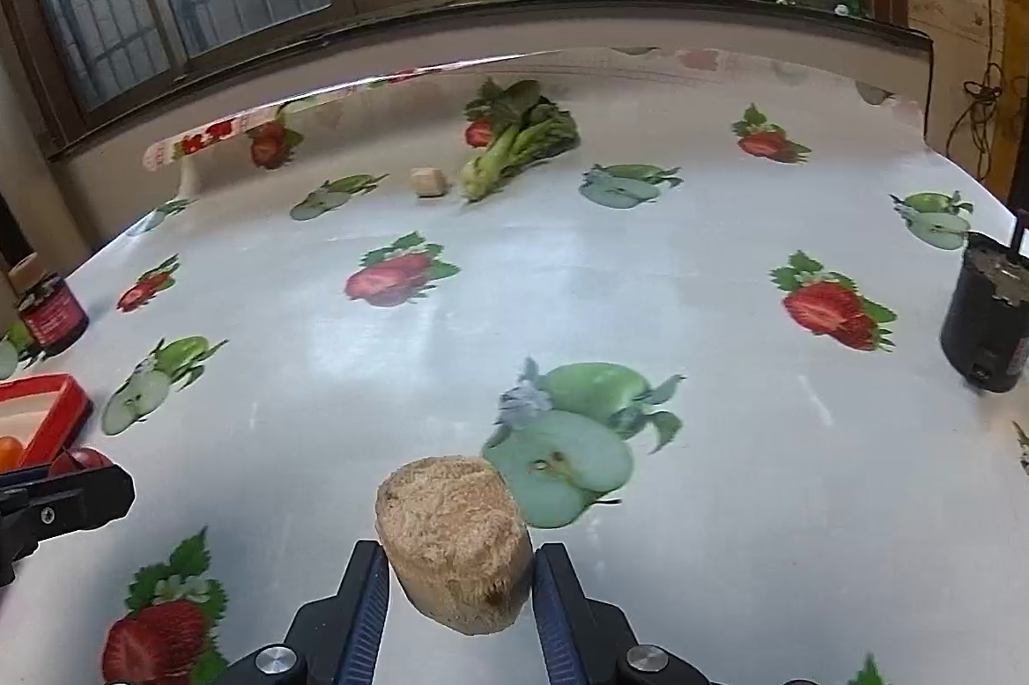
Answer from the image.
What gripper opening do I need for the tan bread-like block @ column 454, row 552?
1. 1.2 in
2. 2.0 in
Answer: 1
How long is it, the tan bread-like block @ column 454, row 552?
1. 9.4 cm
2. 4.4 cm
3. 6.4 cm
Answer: 2
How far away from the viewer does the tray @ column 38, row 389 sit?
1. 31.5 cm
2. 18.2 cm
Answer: 1
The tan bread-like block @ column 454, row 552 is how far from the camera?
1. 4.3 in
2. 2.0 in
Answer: 1
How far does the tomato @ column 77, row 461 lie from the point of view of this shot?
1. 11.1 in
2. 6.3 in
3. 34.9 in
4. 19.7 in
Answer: 2
